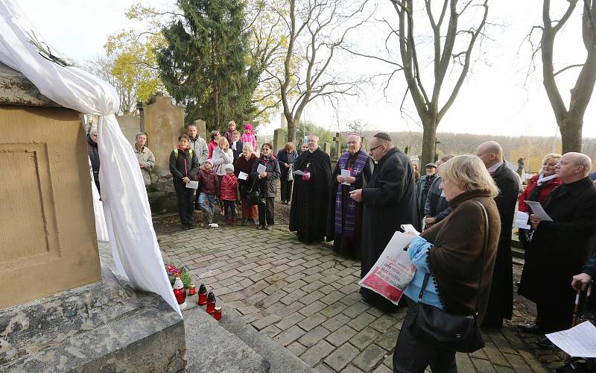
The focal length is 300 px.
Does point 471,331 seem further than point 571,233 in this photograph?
No

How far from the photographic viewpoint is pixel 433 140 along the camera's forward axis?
8.86 meters

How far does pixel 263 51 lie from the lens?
65.5 ft

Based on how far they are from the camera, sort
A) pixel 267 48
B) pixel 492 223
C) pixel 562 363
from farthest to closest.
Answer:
pixel 267 48 > pixel 562 363 > pixel 492 223

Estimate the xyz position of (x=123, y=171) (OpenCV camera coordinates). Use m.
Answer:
(-1.08, -0.09, 1.86)

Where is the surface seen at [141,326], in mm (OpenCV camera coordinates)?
(-912, 812, 1740)

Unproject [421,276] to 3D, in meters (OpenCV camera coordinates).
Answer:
(0.82, 0.60, 1.99)

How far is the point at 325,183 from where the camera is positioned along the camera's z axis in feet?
19.6

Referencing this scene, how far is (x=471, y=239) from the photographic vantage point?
1702 mm

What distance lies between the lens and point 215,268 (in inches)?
179

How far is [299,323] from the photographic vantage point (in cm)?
320

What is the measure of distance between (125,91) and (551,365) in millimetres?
34495

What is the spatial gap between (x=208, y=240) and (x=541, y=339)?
5.04 metres

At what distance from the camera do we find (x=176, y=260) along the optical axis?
187 inches

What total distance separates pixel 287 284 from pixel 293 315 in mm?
739

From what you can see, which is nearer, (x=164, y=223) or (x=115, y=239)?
(x=115, y=239)

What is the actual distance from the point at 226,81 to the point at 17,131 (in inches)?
571

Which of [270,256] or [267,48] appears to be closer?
[270,256]

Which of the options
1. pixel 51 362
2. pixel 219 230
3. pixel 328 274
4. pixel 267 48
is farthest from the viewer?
pixel 267 48

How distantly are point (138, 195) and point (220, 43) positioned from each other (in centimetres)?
1471

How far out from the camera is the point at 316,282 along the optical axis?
13.7ft

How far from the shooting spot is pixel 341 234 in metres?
5.25

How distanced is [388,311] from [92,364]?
2932mm
